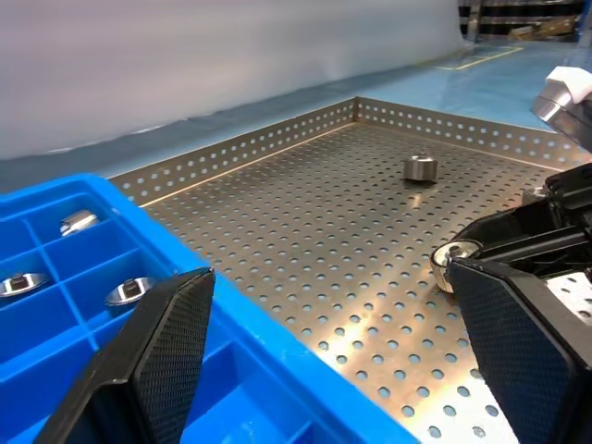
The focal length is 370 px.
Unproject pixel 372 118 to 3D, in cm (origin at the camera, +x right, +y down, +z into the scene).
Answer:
(12.2, -17.1, 58.1)

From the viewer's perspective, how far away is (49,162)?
47.6 centimetres

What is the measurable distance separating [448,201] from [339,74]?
537 mm

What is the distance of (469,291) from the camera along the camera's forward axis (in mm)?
96

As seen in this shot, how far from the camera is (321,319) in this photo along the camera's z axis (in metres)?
0.259

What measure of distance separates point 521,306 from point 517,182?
38.5cm

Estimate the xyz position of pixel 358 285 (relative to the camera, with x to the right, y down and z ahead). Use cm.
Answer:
(4.8, 4.6, 28.3)

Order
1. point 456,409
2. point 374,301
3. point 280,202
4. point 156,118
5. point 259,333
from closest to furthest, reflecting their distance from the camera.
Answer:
point 259,333
point 456,409
point 374,301
point 280,202
point 156,118

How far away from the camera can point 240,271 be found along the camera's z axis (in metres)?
0.302

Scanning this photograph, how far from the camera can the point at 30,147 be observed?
0.488m

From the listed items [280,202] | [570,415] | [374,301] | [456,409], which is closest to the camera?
[570,415]

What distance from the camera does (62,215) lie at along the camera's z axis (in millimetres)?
279

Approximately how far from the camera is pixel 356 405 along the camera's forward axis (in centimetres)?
12.5

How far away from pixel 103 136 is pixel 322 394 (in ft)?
1.779

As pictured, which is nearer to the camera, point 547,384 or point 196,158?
point 547,384

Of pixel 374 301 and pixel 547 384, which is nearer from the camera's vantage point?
pixel 547 384

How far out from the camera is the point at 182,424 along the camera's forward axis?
0.256 feet

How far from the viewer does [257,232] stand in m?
0.348

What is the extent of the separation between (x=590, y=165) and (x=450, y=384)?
5.91 inches

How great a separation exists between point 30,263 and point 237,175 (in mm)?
262

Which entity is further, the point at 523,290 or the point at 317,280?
the point at 317,280

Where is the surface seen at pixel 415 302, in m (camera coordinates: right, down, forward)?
(0.087, 0.055, 0.264)

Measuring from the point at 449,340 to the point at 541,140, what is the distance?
0.314 metres
